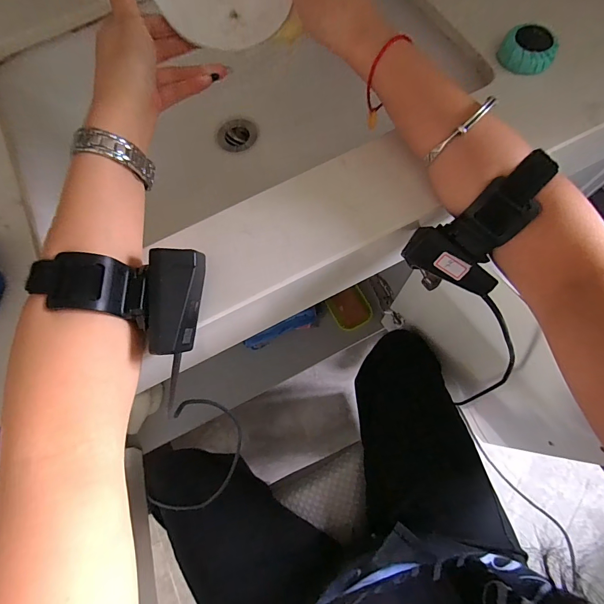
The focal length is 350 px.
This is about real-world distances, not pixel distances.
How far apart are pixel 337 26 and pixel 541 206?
0.186 meters

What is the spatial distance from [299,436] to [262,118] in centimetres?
83.9

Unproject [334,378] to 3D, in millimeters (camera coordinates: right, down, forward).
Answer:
(98, 233, 1062)

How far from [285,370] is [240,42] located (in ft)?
2.087

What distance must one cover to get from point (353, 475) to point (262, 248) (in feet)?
1.458

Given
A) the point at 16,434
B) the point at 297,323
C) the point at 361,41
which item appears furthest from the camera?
the point at 297,323

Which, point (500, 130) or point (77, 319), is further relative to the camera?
point (500, 130)

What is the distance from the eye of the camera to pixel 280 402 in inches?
41.54

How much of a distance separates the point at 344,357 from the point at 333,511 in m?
0.582

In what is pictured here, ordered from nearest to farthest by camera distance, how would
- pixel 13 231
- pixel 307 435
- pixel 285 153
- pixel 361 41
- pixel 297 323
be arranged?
pixel 361 41
pixel 13 231
pixel 285 153
pixel 297 323
pixel 307 435

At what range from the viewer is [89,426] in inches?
8.09

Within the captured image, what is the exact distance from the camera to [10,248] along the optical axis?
292 millimetres

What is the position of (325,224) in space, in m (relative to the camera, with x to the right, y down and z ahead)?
(0.019, -0.062, 0.280)

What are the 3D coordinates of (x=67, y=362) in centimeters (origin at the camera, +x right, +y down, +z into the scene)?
(-13.5, 3.5, 20.2)

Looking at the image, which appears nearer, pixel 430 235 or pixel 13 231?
pixel 430 235

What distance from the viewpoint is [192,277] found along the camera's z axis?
9.17 inches

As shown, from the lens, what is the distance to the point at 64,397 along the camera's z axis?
200 mm

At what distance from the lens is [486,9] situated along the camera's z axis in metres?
0.337

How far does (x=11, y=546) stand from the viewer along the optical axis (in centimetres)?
16.0

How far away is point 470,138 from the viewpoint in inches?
9.31

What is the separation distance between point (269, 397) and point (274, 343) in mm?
327

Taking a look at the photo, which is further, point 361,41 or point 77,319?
point 361,41

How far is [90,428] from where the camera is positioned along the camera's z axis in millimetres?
206
